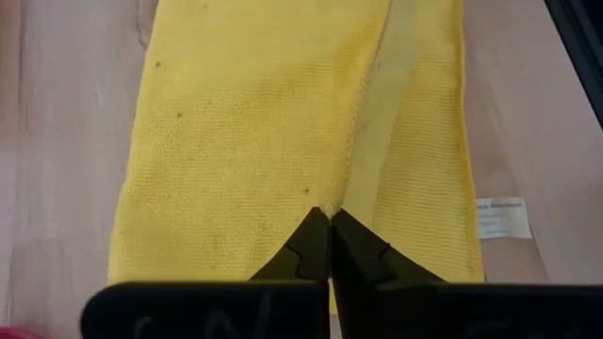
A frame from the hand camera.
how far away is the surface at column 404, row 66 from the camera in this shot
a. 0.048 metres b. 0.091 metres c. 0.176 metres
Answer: c
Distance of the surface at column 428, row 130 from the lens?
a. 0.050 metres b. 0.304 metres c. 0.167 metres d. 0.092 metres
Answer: c
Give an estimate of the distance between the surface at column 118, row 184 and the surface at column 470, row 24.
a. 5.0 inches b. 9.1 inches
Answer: b
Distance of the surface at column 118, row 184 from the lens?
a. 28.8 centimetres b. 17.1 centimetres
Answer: b
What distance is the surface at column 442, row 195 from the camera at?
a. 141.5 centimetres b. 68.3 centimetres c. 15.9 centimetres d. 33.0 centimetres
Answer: c
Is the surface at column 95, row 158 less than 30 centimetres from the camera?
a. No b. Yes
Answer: b
